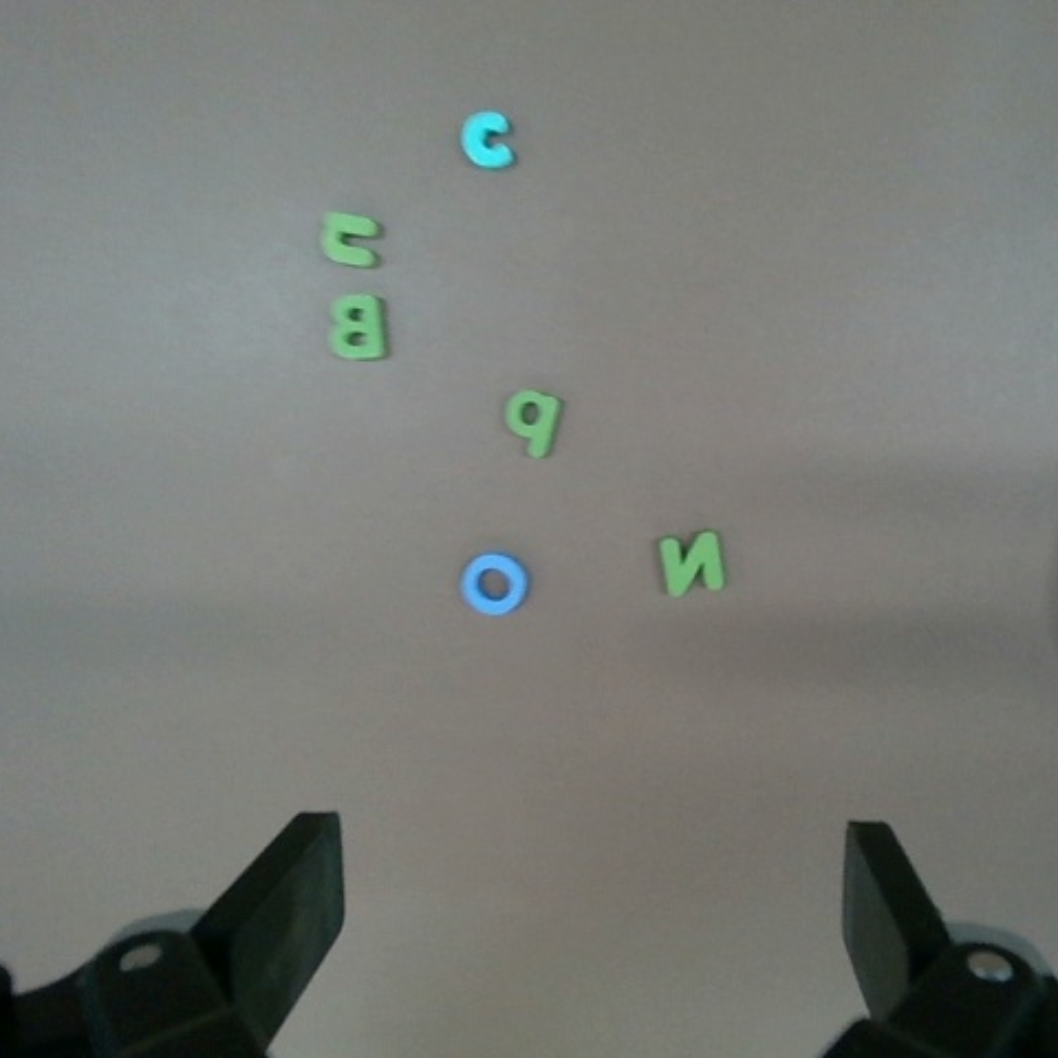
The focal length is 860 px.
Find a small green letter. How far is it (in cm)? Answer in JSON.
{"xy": [702, 560], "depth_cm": 45.7}
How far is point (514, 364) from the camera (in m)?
0.44
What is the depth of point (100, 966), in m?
0.10
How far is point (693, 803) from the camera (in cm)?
48.8
